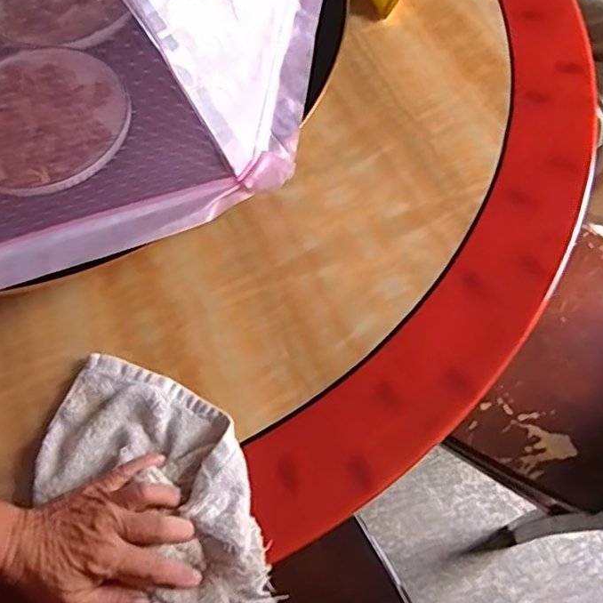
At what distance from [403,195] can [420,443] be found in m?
0.247

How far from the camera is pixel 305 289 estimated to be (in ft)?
1.896

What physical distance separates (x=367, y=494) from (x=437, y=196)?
0.297m

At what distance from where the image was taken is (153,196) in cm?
55.0

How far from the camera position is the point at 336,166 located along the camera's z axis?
2.082 feet

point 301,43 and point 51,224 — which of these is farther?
point 301,43

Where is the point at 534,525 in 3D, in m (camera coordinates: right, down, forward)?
(0.398, 0.383, 1.106)

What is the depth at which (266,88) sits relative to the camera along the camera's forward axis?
581mm

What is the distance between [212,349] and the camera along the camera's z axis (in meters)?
0.554

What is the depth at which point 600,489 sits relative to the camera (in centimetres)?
84.5

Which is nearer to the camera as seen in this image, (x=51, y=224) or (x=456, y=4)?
(x=51, y=224)

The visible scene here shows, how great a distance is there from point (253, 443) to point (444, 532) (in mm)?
835

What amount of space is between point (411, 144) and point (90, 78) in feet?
1.101

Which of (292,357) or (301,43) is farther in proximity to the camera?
(301,43)

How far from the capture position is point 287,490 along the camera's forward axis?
0.506 meters

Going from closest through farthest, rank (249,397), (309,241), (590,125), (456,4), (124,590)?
(124,590), (249,397), (309,241), (590,125), (456,4)

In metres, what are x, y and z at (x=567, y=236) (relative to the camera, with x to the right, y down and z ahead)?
(0.255, -0.064, 0.604)

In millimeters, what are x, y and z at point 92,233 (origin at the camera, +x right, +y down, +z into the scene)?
(-190, -62, 539)

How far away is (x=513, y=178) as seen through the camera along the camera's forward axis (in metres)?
0.632

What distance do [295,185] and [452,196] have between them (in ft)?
0.518

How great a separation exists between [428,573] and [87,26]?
108.3 centimetres

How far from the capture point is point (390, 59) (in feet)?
2.285

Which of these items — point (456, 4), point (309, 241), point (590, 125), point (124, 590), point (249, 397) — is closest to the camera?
point (124, 590)
